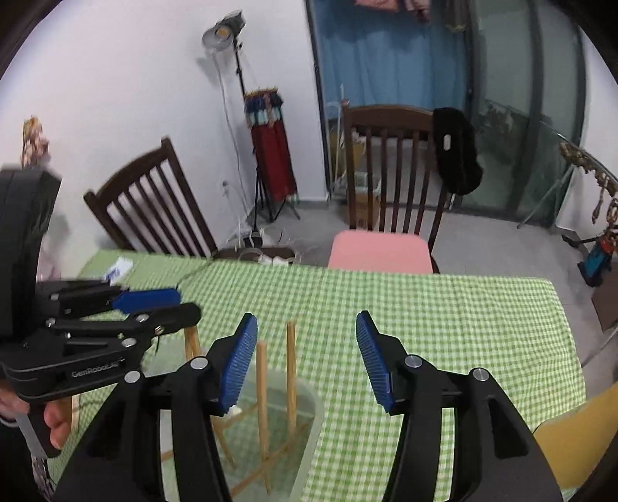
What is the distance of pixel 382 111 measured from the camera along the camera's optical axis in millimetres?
642

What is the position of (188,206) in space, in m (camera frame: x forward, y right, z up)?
(0.896, -0.495, 0.205)

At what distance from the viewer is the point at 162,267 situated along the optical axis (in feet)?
1.682

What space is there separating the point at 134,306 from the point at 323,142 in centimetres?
171.0

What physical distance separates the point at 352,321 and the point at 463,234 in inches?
64.97

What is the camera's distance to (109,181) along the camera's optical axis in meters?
0.523

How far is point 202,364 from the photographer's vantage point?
0.076m

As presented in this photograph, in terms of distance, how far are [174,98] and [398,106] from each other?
1063 millimetres

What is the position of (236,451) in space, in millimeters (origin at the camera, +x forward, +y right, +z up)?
(228, -95, -263)

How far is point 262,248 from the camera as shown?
1.022 m

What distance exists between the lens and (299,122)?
1.433 m

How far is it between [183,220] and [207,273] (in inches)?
19.76

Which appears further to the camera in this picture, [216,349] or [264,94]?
[264,94]

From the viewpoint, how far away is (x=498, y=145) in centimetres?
126.7

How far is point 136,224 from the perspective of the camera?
695 mm

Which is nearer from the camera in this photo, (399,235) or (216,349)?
(216,349)

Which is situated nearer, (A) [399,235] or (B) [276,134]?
(A) [399,235]
